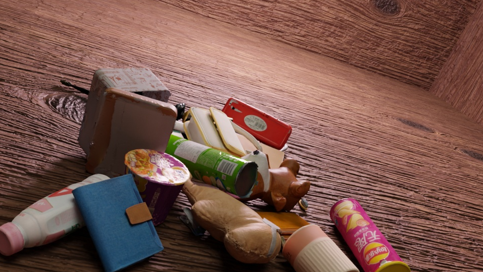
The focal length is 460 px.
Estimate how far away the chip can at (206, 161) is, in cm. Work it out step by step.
Edges: (165, 150), (257, 183)
Actual size across the view ≈ 18.8 cm
Size in the image = √((257 − 165)² + (183 − 150)²) = 98 px
Depth = focal length × actual size ÷ size in the image = 460 × 18.8 ÷ 98 = 88.2 cm
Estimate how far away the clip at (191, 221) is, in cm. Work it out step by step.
Edges: (182, 209), (204, 234)
Actual size across the view ≈ 5.8 cm
Size in the image = √((204 − 182)² + (234 − 209)²) = 33 px
Depth = focal length × actual size ÷ size in the image = 460 × 5.8 ÷ 33 = 80.8 cm
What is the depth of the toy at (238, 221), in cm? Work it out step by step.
Edges: (182, 188), (277, 255)
Actual size across the view ≈ 20.1 cm
Size in the image = √((277 − 182)² + (255 − 188)²) = 116 px
Depth = focal length × actual size ÷ size in the image = 460 × 20.1 ÷ 116 = 79.7 cm
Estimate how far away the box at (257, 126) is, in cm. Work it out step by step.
Edges: (223, 107), (287, 140)
Actual size across the view ≈ 20.0 cm
Size in the image = √((287 − 223)² + (140 − 107)²) = 72 px
Depth = focal length × actual size ÷ size in the image = 460 × 20.0 ÷ 72 = 127.8 cm
